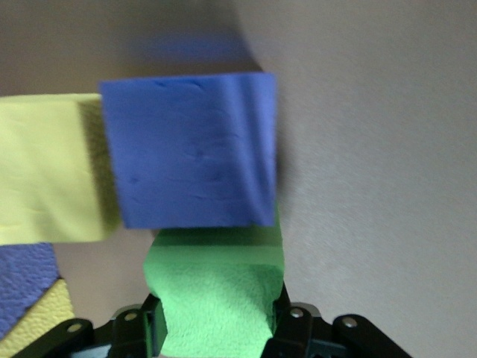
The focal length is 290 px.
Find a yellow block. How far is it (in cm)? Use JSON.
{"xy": [45, 171], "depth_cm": 11.0}
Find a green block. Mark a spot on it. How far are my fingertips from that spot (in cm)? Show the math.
Where the fingertips would meet: at (221, 285), depth ≈ 16.4 cm
Green block: at (216, 294), depth ≈ 12.4 cm
Forward = object depth − fingertip depth = 12.4 − 16.4 = -4.0 cm
Right of the fingertips ≈ 0.1 cm
Down from the fingertips ≈ -1.0 cm
Distance = √(forward² + right² + down²) = √((-4.0)² + 0.1² + (-1.0)²) = 4.1 cm
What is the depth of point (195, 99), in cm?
10.0
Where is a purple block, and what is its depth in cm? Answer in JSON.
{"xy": [190, 154], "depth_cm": 10.6}
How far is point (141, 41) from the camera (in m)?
0.149
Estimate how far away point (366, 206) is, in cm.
17.8
